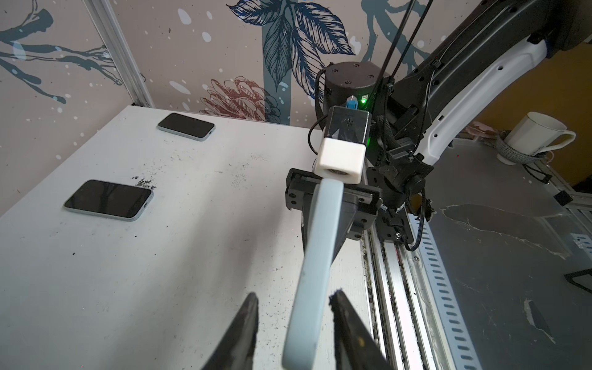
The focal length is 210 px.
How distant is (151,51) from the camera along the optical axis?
60.5 centimetres

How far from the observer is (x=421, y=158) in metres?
0.35

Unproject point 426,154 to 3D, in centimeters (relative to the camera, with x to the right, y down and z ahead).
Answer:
(22.1, -4.1, 34.8)

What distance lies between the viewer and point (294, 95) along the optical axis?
25.88 inches

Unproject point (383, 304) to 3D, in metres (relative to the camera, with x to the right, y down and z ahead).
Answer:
(0.153, 0.200, 0.359)

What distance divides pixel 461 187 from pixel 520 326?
0.29 metres

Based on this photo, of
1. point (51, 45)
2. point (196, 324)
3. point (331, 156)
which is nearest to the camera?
point (331, 156)

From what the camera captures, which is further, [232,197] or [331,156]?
[232,197]

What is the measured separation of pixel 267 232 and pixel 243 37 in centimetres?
47.8

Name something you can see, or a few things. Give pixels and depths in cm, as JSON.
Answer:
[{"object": "pale blue phone case", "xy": [312, 256], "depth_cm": 7.8}]

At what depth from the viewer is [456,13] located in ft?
1.58

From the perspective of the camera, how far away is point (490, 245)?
442 millimetres

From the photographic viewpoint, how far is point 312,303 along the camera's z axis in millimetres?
71

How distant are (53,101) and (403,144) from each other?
0.75m

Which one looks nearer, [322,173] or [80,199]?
[322,173]

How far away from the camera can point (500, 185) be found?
0.56 meters

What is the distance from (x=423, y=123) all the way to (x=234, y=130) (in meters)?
0.50

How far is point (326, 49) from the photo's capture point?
0.55 meters
